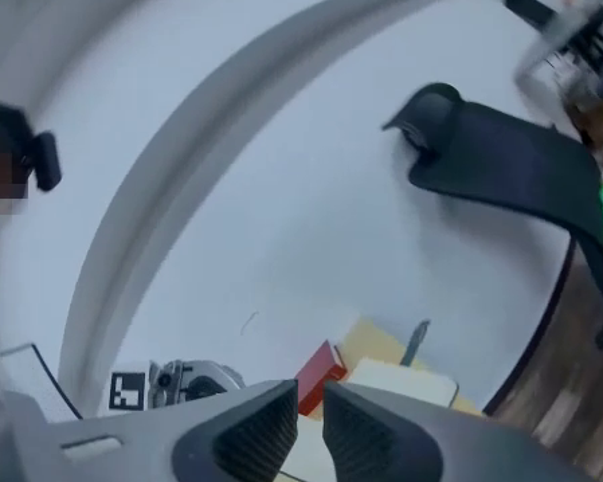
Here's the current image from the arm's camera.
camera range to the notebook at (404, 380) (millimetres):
197
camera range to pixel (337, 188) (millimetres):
583
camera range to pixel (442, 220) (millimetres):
552
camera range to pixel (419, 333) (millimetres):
260
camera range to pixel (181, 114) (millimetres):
507
